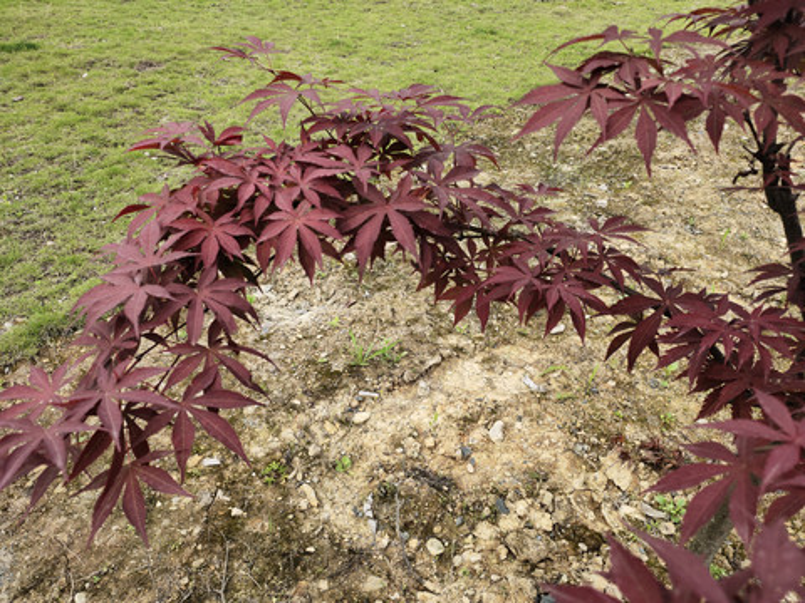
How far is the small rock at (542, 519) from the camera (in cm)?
221.3
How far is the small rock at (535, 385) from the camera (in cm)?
278.3
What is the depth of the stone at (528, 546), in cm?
213.3
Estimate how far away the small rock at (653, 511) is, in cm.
225.5
